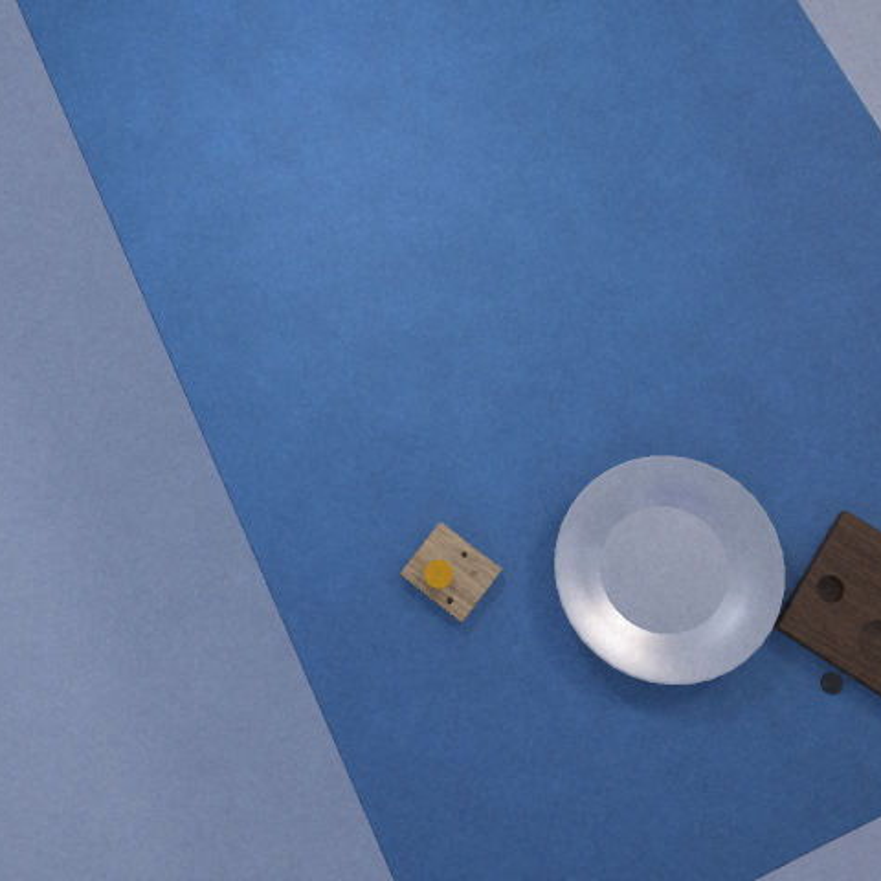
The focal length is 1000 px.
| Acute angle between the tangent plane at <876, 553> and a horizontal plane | 0° |
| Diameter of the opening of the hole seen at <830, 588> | 2.5 centimeters |
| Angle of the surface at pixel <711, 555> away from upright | 90° |
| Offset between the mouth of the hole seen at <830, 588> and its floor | 1.3 centimeters |
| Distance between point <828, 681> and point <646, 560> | 19.3 centimeters |
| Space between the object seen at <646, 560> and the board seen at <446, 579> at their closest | 4.8 centimeters |
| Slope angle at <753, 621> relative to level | 29° |
